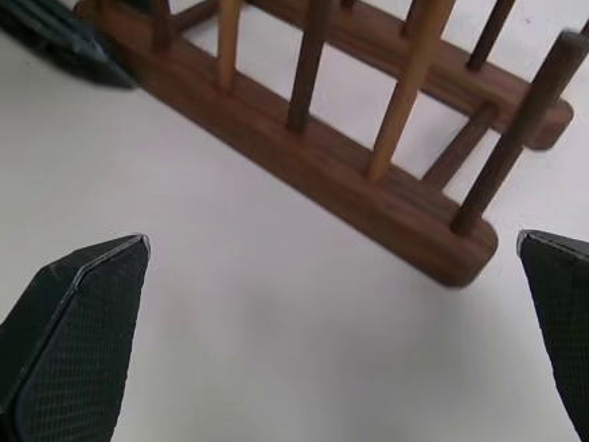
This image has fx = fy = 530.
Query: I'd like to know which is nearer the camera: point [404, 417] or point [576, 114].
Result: Point [404, 417].
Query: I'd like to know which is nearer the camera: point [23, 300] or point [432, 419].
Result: Point [23, 300].
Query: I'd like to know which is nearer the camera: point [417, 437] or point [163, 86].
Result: Point [417, 437].
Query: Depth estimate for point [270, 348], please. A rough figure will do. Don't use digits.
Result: One hundred seventy millimetres.
